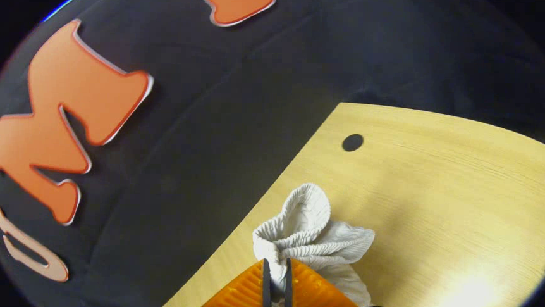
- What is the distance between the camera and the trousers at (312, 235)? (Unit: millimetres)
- 150 millimetres
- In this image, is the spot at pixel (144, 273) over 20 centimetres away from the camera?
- Yep
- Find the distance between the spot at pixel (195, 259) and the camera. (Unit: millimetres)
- 443 millimetres
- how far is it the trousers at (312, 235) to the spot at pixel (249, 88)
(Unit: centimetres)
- 31.5 centimetres
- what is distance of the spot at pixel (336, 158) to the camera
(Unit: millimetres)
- 470 millimetres
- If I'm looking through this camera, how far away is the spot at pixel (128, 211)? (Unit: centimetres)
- 29.1 centimetres
